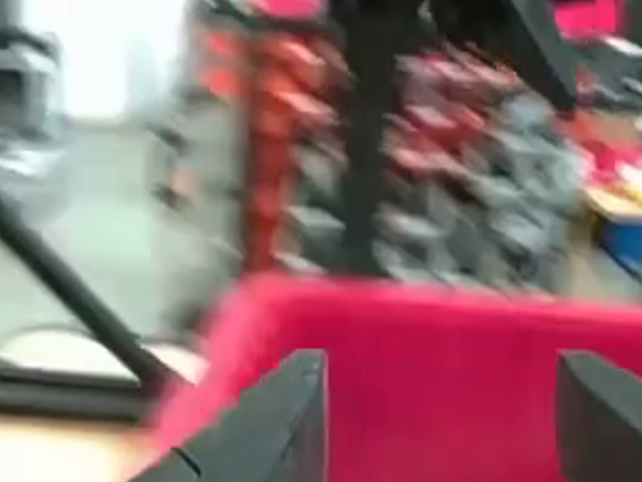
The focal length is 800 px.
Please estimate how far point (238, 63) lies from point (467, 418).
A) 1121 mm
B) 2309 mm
B) 2309 mm
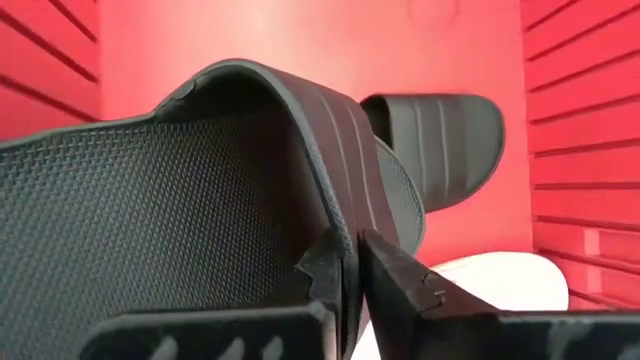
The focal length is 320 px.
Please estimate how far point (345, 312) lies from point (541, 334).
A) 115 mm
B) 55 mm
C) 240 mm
B) 55 mm
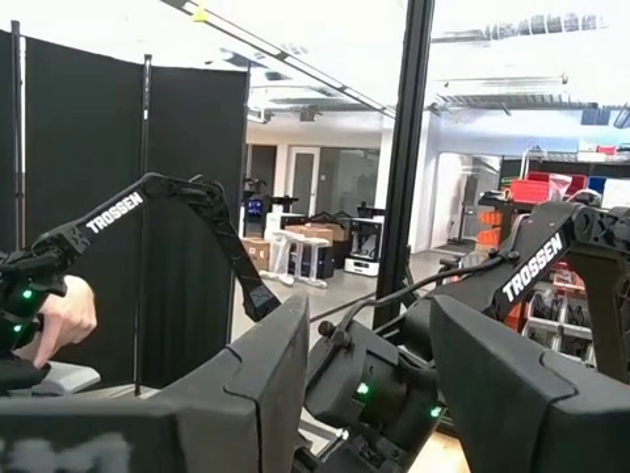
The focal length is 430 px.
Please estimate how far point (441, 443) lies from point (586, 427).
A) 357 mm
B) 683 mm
B) 683 mm
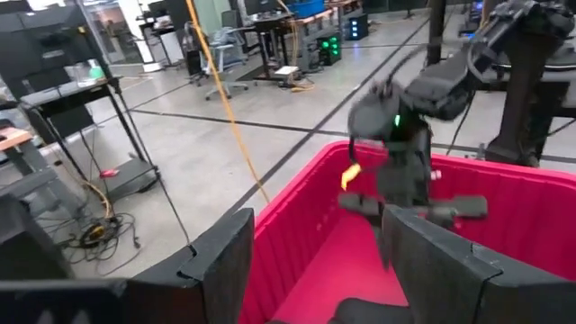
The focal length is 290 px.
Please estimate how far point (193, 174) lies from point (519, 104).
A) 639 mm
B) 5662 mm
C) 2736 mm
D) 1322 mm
C) 2736 mm
